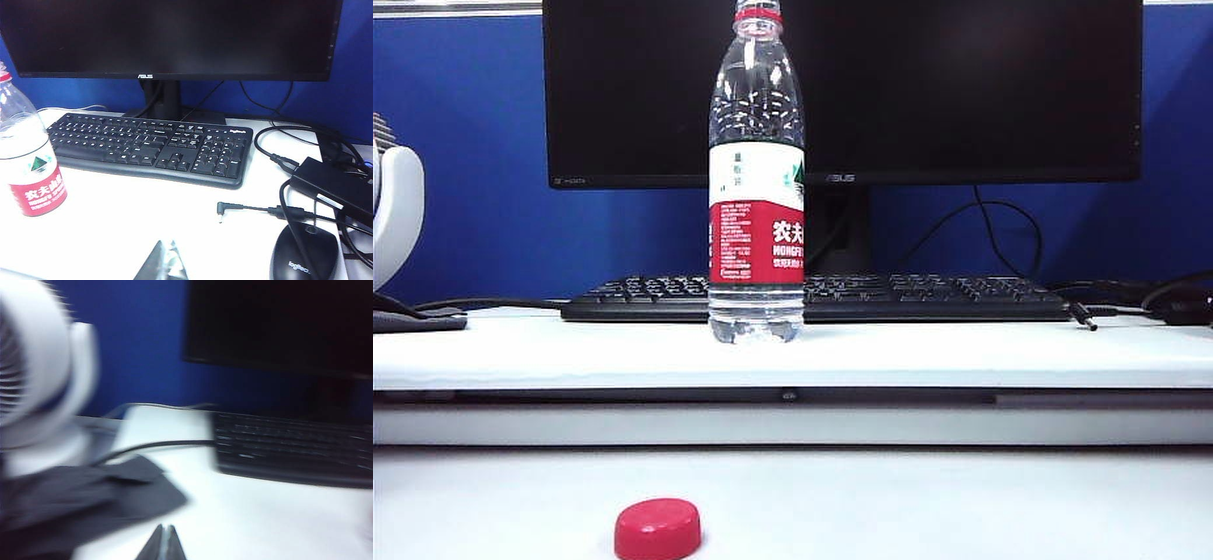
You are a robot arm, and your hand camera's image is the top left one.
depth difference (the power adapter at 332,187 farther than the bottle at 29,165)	2 inches
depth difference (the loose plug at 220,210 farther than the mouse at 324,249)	3 inches
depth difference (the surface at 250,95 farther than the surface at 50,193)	10 inches
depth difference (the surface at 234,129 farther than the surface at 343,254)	6 inches
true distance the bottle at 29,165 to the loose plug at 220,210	10 inches
